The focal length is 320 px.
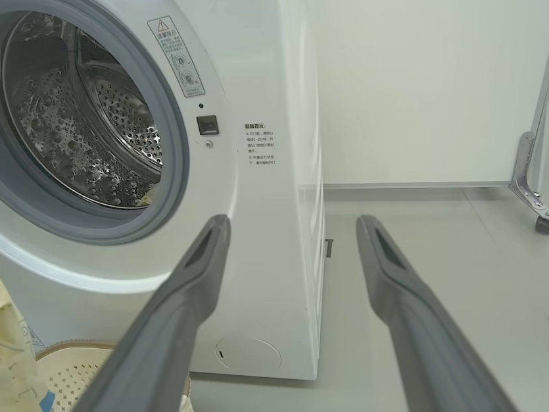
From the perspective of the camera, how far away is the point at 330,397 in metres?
0.551

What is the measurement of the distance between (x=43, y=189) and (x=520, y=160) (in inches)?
47.14

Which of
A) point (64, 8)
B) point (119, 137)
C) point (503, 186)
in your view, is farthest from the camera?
point (503, 186)

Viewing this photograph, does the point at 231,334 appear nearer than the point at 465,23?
Yes

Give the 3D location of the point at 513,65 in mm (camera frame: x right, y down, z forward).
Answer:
(629, -371, 831)

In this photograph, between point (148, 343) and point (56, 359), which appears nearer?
point (148, 343)

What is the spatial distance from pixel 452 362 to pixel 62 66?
0.869m

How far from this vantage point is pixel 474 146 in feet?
3.119

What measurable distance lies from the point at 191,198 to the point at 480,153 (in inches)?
36.05

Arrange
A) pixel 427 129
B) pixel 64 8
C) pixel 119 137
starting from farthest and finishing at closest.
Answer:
pixel 427 129 > pixel 119 137 > pixel 64 8

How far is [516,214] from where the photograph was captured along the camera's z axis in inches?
38.23

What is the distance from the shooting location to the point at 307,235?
45.2 centimetres

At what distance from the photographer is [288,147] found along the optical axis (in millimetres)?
351

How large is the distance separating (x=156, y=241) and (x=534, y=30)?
1.011 metres

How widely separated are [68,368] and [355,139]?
0.903 m

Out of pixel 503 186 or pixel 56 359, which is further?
pixel 503 186

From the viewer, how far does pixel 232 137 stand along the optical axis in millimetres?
359

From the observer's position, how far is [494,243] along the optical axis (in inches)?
34.10

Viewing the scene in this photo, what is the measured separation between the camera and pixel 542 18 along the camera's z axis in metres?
0.769

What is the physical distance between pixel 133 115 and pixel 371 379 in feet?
2.548

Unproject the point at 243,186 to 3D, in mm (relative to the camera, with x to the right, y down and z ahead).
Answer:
(-37, -24, 381)

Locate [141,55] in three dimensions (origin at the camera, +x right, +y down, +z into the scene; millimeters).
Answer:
(-140, -158, 344)

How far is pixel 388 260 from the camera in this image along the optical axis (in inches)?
3.81
